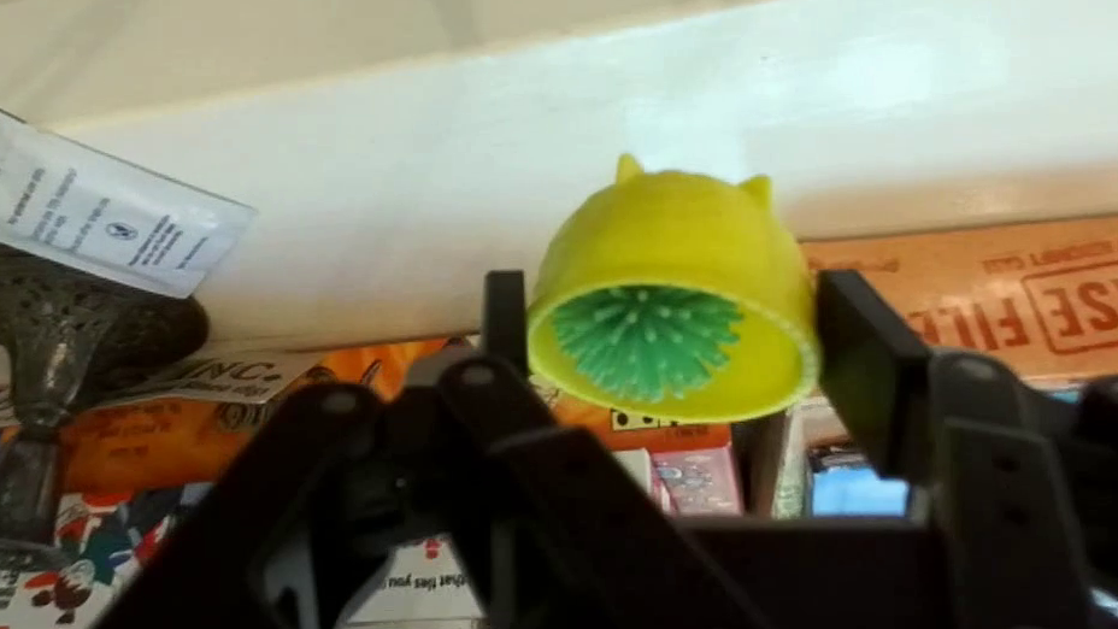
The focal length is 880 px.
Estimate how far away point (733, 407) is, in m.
0.17
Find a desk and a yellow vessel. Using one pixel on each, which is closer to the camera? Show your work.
Desk: at (460, 141), depth ≈ 24.5 cm
Yellow vessel: at (672, 231), depth ≈ 14.9 cm
Depths: 14.9 < 24.5
Answer: yellow vessel
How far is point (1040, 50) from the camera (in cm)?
21.5
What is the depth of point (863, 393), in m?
0.14
